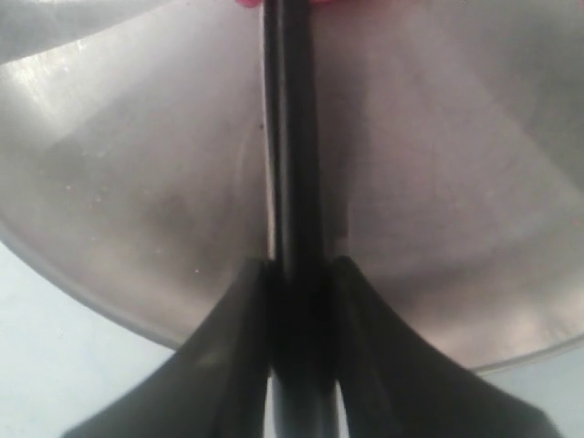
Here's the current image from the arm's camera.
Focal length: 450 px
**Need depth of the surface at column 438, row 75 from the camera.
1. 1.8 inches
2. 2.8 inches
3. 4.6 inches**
3. 4.6 inches

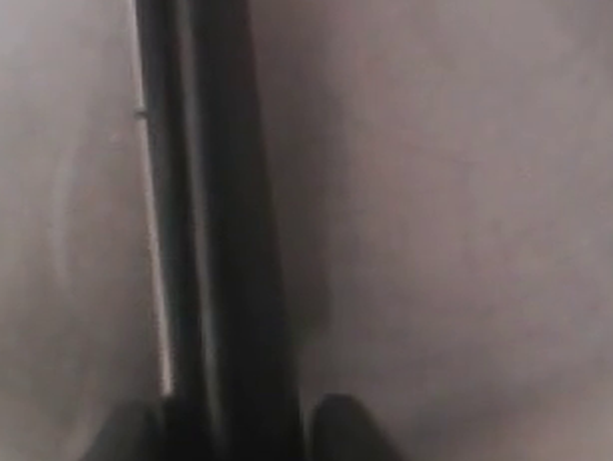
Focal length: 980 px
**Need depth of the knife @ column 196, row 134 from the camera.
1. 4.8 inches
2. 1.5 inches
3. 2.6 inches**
1. 4.8 inches

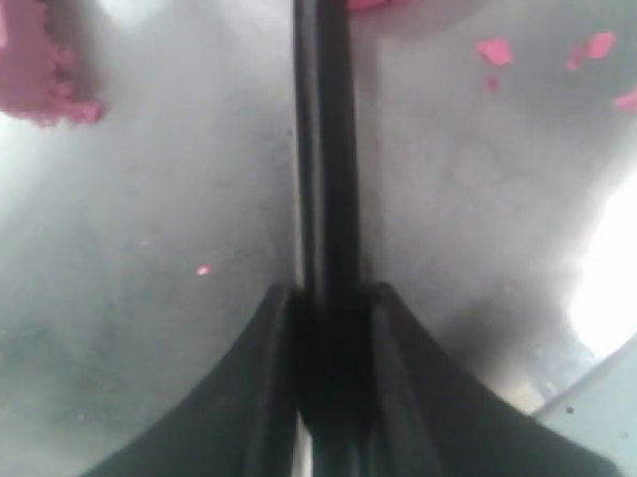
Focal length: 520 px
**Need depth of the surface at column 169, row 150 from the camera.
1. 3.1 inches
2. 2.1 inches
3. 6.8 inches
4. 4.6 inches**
4. 4.6 inches

